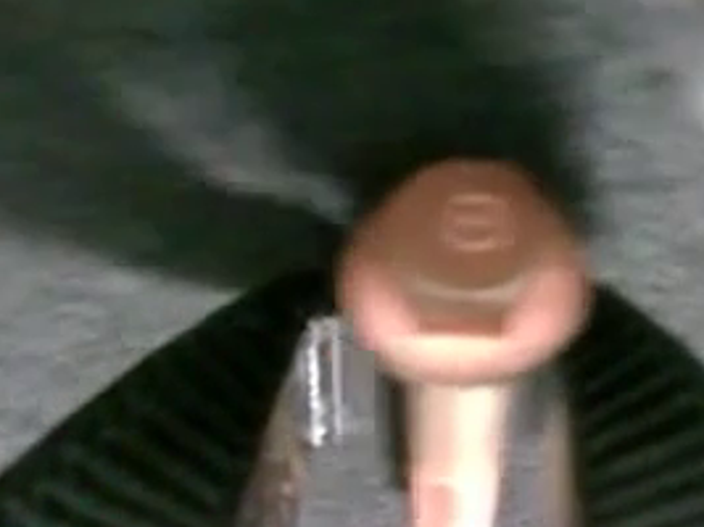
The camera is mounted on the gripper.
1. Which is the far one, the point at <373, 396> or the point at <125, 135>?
The point at <373, 396>.
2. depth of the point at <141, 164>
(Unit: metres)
0.102 m.
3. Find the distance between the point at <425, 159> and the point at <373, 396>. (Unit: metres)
0.041 m.
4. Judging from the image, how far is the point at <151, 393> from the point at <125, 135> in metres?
0.023 m.
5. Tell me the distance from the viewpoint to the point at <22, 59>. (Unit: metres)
0.093 m.
